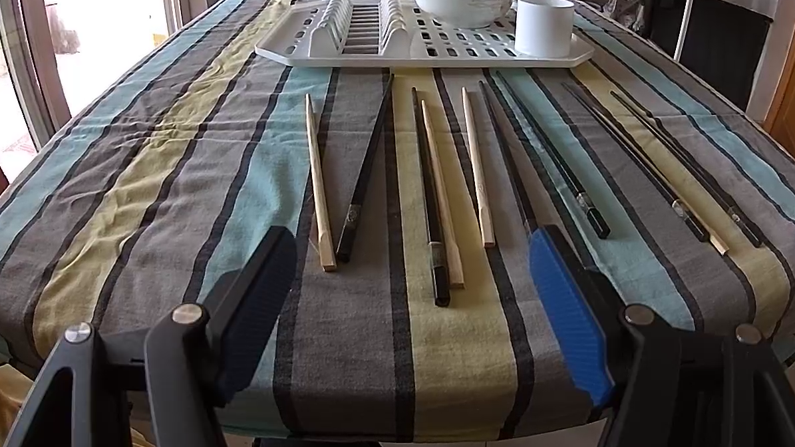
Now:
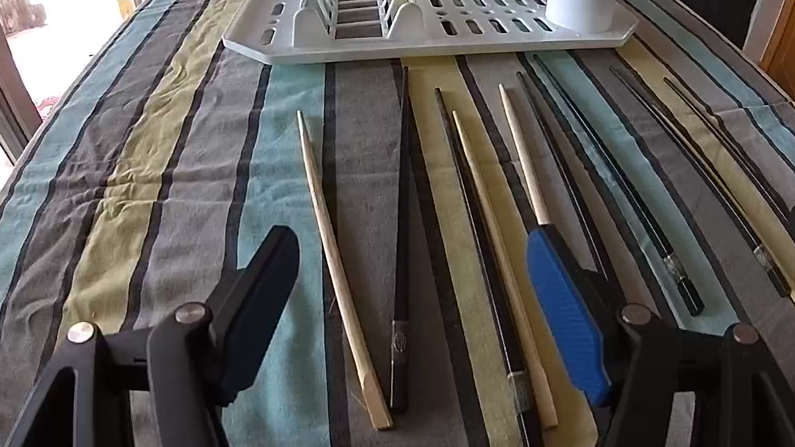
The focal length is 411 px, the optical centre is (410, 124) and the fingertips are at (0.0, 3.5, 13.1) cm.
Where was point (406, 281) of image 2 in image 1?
[364, 189]
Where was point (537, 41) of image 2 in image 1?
[500, 60]
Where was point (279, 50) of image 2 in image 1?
[298, 57]
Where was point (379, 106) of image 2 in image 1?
[368, 95]
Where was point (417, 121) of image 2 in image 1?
[394, 104]
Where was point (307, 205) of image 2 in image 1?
[304, 145]
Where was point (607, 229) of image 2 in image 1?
[528, 175]
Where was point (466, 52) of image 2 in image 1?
[441, 66]
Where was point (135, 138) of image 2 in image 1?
[180, 105]
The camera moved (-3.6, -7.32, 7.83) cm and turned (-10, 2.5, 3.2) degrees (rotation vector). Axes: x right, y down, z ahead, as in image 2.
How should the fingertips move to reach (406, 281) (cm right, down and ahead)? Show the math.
Match in image 1: (364, 189)
Lens distortion: small
With the camera's turn undone = (364, 189) rotated by (10, -2.5, -3.2) degrees = (348, 120)
Shift in y = 120 - 281 = -161 px
Pixels from centre = 120 - 124 = -4 px
Depth = (focal length × move down - pixels from centre × move ahead) / shift = (411 × (-7.32) - (-4) × 7.83) / (-161) = (-3008.52 - (-31.32)) / (-161) = -2977.2 / (-161) = 18.5 cm
Right of the camera ≈ -0.2 cm
Down from the camera ≈ 7.5 cm
From the fingertips = (right, down, depth) - fingertips = (-0.2, 7.5, 18.5) - (0.0, 3.5, 13.1) = (-0.2, 4.0, 5.4) cm
Between the fingers? no
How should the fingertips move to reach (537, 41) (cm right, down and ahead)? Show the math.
Match in image 1: (500, 60)
Lens distortion: small
With the camera's turn undone = (500, 60) rotated by (10, -2.5, -3.2) degrees = (479, -20)
Shift in y = -20 - 41 = -61 px
Pixels from centre = -20 - 124 = -144 px
Depth = (focal length × move down - pixels from centre × move ahead) / shift = (411 × (-7.32) - (-144) × 7.83) / (-61) = (-3008.52 - (-1127.52)) / (-61) = -1881 / (-61) = 30.8 cm
Right of the camera ≈ 10.0 cm
Down from the camera ≈ -6.5 cm
From the fingertips = (right, down, depth) - fingertips = (10.0, -6.5, 30.8) - (0.0, 3.5, 13.1) = (10.0, -10.0, 17.7) cm
Between the fingers? no
